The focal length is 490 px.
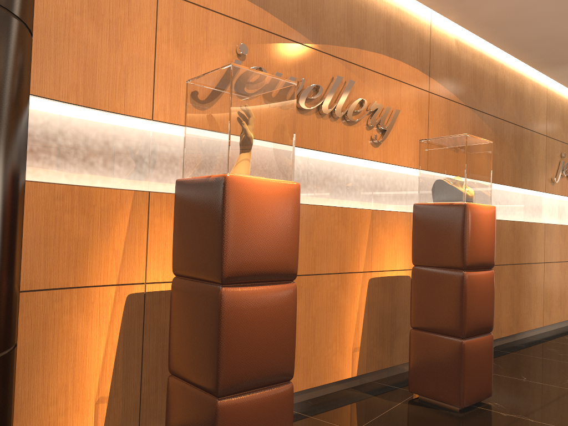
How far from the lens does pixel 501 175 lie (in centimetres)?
562

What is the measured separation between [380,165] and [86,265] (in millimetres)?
2547

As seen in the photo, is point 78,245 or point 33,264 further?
point 78,245

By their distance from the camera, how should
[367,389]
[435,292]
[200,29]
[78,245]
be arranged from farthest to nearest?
1. [367,389]
2. [435,292]
3. [200,29]
4. [78,245]

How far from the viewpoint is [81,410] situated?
98.4 inches

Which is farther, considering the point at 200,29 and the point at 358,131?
the point at 358,131

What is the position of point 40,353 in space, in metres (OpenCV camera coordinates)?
(-1.16, 0.67, 2.35)

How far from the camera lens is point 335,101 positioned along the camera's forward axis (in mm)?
3783

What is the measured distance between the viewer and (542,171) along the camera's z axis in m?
6.39

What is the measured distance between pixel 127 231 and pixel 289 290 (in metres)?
0.97

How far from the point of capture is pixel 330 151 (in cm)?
374

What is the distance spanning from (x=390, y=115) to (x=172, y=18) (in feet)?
6.93

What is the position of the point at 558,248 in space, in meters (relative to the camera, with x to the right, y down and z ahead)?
(3.77, 0.48, 6.75)

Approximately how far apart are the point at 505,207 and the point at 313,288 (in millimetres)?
3200

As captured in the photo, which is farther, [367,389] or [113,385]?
[367,389]

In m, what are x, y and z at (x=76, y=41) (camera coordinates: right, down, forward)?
(-1.04, -0.86, 2.47)

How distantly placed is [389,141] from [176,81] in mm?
2057

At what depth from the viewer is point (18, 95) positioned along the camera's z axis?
125 cm

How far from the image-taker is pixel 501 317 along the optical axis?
5.62 m

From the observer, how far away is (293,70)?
11.5 ft

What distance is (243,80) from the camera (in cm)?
224

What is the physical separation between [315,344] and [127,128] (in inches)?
80.0

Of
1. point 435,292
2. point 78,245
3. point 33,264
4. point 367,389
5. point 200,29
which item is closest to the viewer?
point 33,264
